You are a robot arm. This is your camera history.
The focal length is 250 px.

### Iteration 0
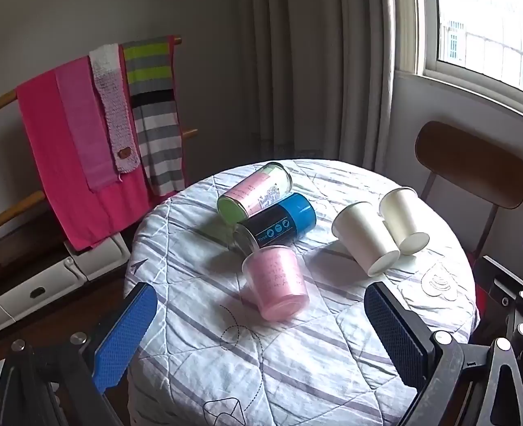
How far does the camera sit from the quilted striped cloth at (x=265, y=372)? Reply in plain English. I'd say 21.9cm.
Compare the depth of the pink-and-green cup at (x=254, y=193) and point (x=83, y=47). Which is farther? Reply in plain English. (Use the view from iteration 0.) It's point (x=83, y=47).
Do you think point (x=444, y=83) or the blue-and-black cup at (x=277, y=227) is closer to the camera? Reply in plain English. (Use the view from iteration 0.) Going with the blue-and-black cup at (x=277, y=227).

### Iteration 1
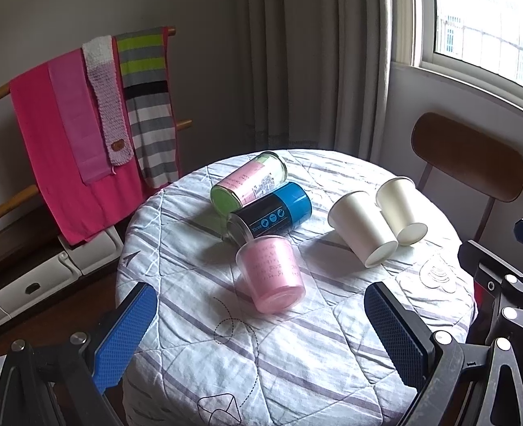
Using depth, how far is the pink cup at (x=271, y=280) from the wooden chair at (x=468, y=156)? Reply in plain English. About 79.2cm apart.
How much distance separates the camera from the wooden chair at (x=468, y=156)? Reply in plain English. About 59.3cm.
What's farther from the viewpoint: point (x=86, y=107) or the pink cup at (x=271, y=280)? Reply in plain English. Point (x=86, y=107) is the farther one.
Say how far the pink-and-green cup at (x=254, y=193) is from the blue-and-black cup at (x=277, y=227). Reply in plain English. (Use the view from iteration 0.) They're about 8.2cm apart.
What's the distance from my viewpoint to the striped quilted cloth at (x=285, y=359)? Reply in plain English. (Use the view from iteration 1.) Approximately 21.9cm.
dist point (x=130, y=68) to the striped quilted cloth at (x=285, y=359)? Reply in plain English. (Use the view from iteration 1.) Best guess: 108.7cm.
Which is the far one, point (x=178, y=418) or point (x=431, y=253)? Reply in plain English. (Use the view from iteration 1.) Point (x=431, y=253) is further away.
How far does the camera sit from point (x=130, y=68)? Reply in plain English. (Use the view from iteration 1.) Somewhere near 79.8cm.
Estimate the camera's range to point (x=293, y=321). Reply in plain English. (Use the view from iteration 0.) 26.9cm.
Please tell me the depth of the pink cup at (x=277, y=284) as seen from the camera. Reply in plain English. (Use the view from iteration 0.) Roughly 25.3cm.
